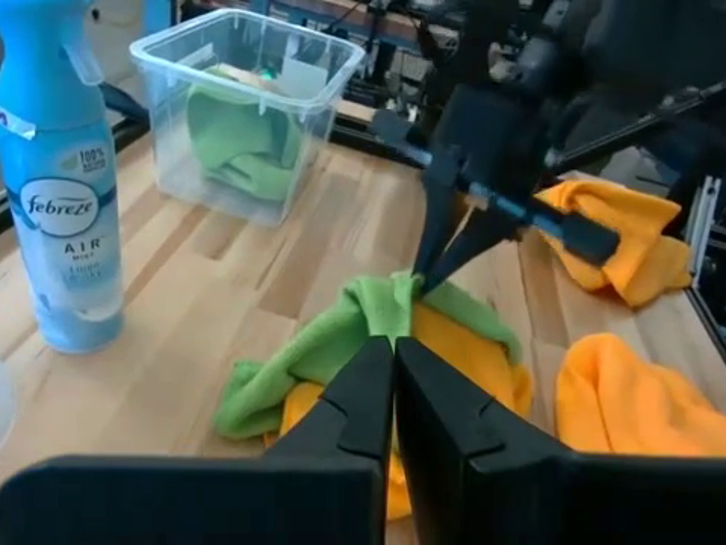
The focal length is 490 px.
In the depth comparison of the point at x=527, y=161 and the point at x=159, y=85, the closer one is the point at x=527, y=161.
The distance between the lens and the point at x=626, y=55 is 233 millimeters.
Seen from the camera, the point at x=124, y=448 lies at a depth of 308 millimeters.
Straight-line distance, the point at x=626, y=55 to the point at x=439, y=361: 215 millimeters.
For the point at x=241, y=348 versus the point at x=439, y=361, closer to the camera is the point at x=439, y=361.
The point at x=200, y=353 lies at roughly 380 millimeters from the camera.
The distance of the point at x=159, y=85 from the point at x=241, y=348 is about 254 millimeters.
